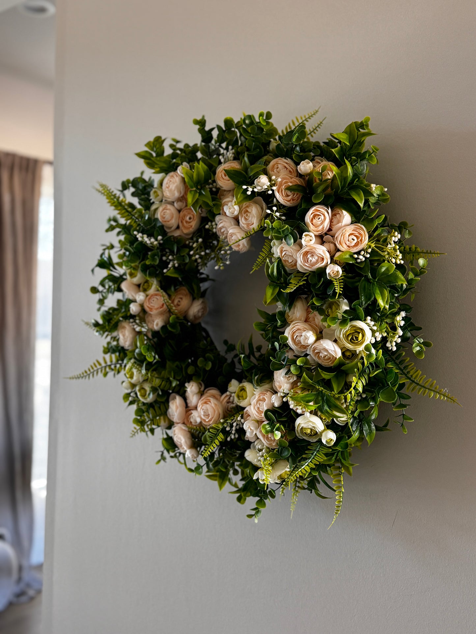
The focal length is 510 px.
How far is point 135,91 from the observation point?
132cm

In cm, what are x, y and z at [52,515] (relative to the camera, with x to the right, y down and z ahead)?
(-53, 57, 148)

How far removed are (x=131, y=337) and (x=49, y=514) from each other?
77cm

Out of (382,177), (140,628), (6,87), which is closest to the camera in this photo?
(382,177)

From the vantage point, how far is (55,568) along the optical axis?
4.78 feet

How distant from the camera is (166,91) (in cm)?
126

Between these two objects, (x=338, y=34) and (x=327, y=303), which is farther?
(x=338, y=34)

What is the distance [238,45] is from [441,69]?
1.53ft

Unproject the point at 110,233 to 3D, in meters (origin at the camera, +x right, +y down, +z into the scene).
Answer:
(-0.34, -0.22, 1.37)

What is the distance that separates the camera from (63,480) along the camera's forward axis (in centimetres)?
146

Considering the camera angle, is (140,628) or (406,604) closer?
(406,604)

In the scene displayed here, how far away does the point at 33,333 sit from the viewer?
2867 millimetres

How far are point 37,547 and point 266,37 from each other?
2843 millimetres

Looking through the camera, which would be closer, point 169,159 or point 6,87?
point 169,159

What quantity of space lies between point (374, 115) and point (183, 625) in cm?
116

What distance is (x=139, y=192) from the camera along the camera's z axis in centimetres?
110

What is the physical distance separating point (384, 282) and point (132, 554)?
3.14ft

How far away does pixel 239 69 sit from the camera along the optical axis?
1.12 metres

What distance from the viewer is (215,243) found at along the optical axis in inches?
41.5

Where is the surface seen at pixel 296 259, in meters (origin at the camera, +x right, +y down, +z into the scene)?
(0.09, -0.09, 0.81)

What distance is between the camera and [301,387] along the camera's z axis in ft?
2.59

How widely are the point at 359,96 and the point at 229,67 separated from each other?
1.11 feet

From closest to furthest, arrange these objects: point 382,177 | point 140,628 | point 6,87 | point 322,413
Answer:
point 322,413, point 382,177, point 140,628, point 6,87
